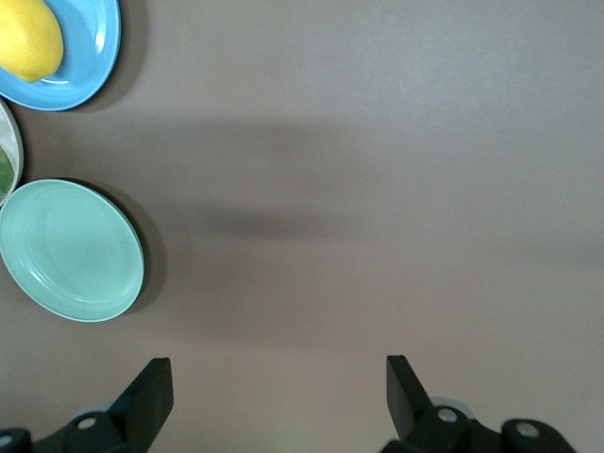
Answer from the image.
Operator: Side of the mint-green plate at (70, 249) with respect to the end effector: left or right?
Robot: left
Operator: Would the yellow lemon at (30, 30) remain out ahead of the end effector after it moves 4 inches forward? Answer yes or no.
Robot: yes
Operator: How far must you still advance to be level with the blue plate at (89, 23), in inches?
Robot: 9.9 inches
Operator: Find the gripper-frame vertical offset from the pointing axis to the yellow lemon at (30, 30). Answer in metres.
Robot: 0.227 metres up
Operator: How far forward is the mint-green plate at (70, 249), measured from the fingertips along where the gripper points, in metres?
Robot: 0.326 metres
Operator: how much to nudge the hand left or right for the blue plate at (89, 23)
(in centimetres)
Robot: 21.5 centimetres to the left
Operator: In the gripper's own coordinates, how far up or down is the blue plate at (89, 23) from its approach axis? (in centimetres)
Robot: 25.0 centimetres up
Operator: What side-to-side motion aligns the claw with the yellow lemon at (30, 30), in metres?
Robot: 0.251 metres to the left
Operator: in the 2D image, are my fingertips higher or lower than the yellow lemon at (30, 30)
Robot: lower
